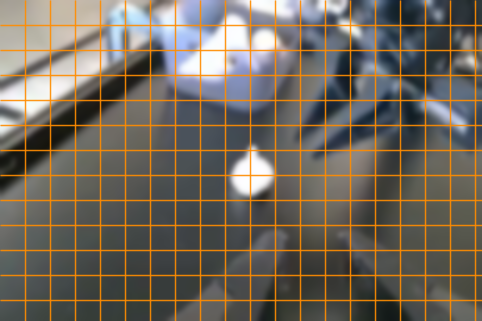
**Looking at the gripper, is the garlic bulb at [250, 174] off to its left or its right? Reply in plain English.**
For the garlic bulb at [250, 174], it's left.

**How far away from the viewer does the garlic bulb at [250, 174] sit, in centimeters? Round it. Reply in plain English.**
The garlic bulb at [250, 174] sits about 36 cm away.

